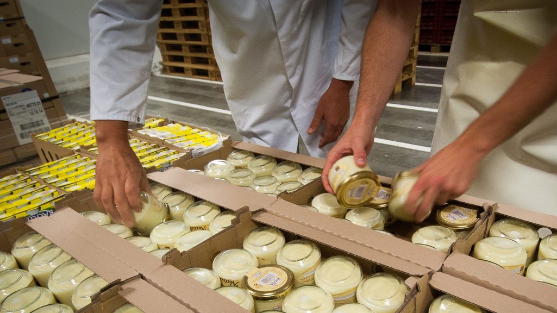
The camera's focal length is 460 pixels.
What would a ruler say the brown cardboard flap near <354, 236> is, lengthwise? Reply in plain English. Tip to tip, the brown cardboard flap near <354, 236> measures about 31.3 centimetres.
